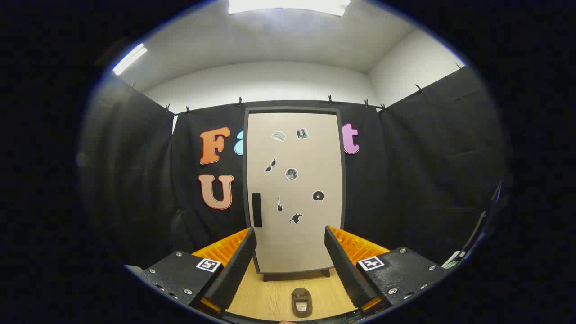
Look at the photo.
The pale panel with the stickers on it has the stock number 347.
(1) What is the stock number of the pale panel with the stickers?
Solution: It's 347.
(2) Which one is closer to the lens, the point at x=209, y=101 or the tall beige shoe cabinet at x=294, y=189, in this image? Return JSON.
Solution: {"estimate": "tall beige shoe cabinet at x=294, y=189"}
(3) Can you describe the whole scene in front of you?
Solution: A tall pale cabinet or door panel with a dark frame stands in front of black curtains, with several small black and grey stickers on its front. Colourful letters, including an orange F, a salmon-coloured U and a pink t, are on the black backdrop around it. Below, my two gripper fingers with orange inner parts reach in from either side over a light wood surface, where a small brown object sits.
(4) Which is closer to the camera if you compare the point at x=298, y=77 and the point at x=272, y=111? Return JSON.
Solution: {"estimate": "point at x=272, y=111"}
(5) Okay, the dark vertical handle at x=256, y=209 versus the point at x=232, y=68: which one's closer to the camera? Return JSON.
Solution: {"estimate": "dark vertical handle at x=256, y=209"}
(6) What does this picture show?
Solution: It shows a fisheye view of my open gripper facing a pale, dark-framed cabinet or door with stickers on it, set against black curtains with colourful letters.
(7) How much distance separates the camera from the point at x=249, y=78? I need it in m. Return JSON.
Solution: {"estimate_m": 1.212}
